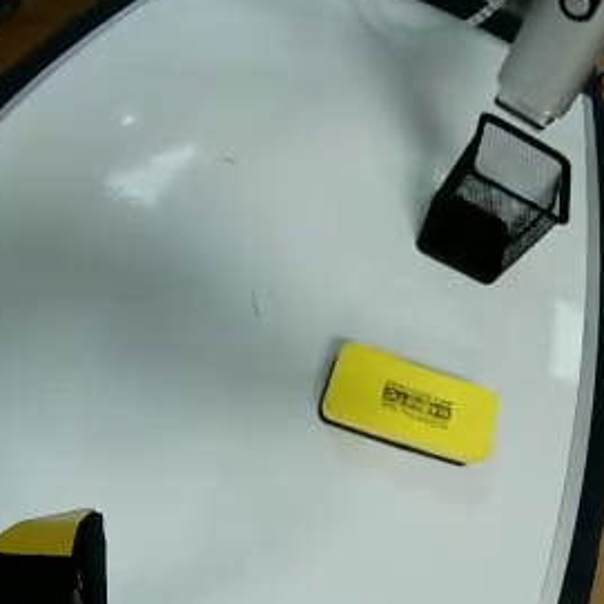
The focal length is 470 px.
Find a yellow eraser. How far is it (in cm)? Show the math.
Location: (386, 397)
Edge pixels: (400, 444), (425, 368)
Size in pixels = √((425 - 400)² + (444 - 368)²) = 80 px
True size ≈ 5.0 cm
Depth = focal length · true size / size in pixels = 470 · 5.0 / 80 = 29.4 cm
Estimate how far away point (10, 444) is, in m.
0.218
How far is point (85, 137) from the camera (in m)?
0.320
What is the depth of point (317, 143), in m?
0.385
